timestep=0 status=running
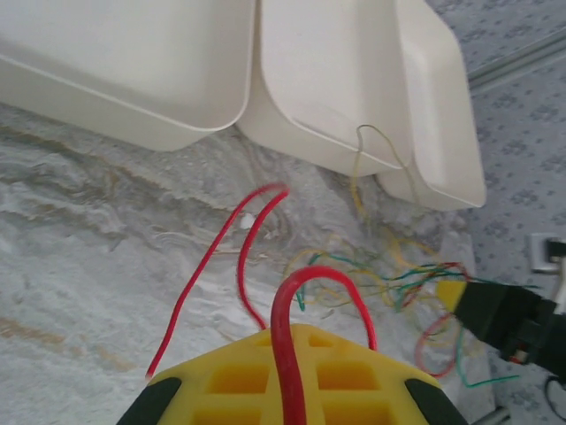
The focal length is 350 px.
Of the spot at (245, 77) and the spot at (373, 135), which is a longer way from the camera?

The spot at (373, 135), I'd say.

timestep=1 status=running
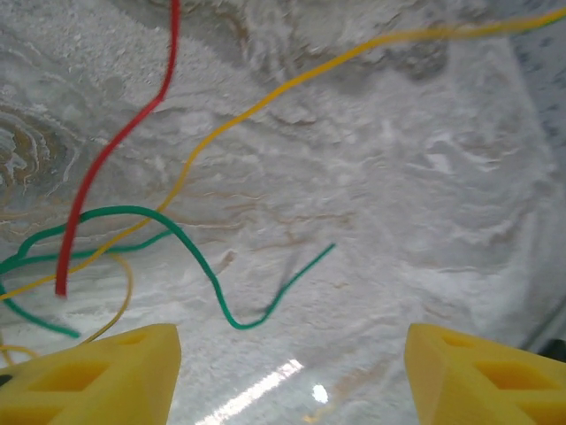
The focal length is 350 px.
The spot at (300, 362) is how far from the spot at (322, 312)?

About 0.036 m.

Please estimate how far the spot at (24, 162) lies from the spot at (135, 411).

0.159 m

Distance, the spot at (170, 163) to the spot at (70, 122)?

About 0.056 m apart.

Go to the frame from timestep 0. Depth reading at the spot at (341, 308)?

Estimated at 0.424 m.

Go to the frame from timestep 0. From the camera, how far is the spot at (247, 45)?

Maybe 0.295 m.

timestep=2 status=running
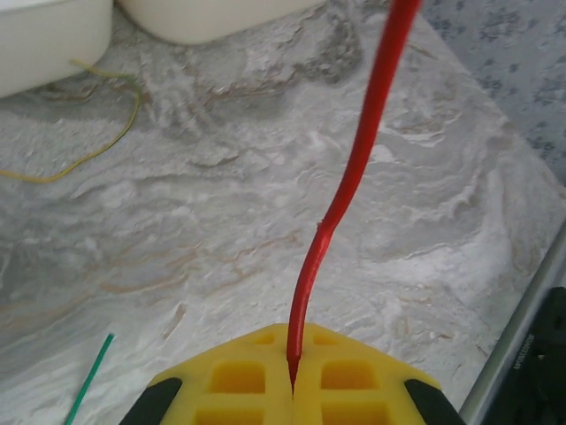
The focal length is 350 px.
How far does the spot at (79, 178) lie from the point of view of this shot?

I'd say 0.226 m.

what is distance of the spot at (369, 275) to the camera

Roughly 0.285 m from the viewpoint.

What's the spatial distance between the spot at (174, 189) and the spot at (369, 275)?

Roughly 0.168 m.

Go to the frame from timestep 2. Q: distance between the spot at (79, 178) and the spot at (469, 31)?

The distance is about 0.532 m.

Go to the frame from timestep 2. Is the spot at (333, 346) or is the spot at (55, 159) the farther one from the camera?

The spot at (55, 159), by depth.

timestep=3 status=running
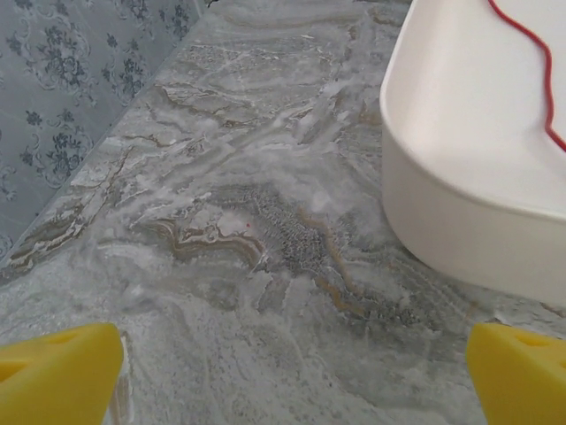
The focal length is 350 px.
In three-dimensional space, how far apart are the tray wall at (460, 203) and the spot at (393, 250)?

Looks like 0.075 m.

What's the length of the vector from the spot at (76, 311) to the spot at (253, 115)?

Best guess: 0.171 m.

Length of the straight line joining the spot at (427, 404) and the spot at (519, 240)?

Best guess: 0.077 m.

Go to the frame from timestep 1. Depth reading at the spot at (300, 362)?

About 0.226 m from the camera.

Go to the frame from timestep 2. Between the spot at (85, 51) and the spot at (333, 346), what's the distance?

The distance is about 0.249 m.

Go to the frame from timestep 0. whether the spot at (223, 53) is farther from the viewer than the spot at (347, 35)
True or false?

false

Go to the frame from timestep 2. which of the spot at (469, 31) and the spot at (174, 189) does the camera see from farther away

It's the spot at (469, 31).

